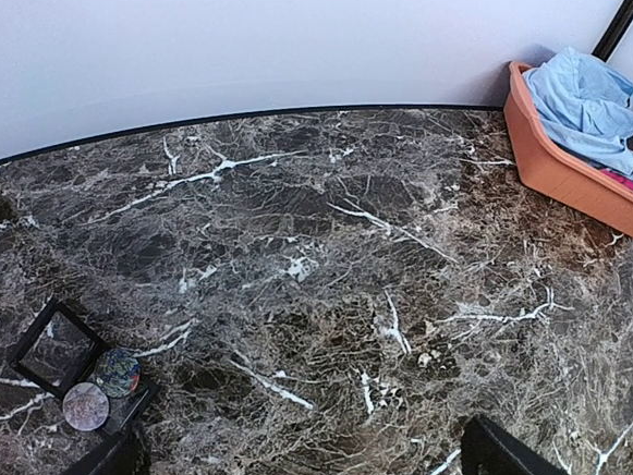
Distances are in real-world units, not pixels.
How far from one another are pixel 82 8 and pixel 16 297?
33.0cm

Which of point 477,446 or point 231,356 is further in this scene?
point 231,356

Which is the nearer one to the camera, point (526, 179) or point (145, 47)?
point (145, 47)

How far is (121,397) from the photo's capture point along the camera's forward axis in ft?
0.88

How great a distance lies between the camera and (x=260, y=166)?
0.45 meters

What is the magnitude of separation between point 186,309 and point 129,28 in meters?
0.33

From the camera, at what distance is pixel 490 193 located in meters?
0.51

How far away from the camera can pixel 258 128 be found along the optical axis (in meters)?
0.49

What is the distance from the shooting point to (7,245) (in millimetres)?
327

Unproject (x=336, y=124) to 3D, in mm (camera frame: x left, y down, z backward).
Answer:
(-29, -162, -522)

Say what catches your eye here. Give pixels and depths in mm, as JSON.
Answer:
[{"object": "brown marble table", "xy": [319, 267], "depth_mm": 388}]

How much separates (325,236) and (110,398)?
0.27 meters

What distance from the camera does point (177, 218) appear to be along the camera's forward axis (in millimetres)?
390

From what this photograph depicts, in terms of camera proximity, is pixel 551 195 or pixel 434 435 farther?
pixel 551 195

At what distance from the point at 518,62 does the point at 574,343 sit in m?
0.49

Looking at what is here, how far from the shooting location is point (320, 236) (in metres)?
0.41

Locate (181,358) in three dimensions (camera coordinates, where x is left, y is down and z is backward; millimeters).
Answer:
(121, 109, -310)

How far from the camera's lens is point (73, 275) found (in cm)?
32.9
